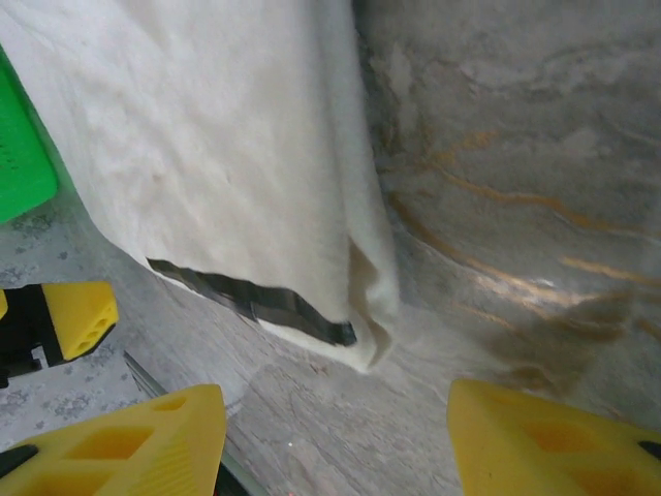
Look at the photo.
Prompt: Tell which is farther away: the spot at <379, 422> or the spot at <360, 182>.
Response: the spot at <379, 422>

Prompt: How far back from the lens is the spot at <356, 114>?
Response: Around 3.3 in.

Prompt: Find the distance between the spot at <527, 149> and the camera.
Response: Depth: 2.6 in.

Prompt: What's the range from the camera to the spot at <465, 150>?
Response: 2.9 in or so.

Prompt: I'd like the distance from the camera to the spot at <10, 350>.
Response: It's about 10.7 in away.

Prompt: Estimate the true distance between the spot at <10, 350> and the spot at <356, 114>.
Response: approx 12.1 in

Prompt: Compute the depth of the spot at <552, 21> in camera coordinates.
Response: It's about 2.2 in away.

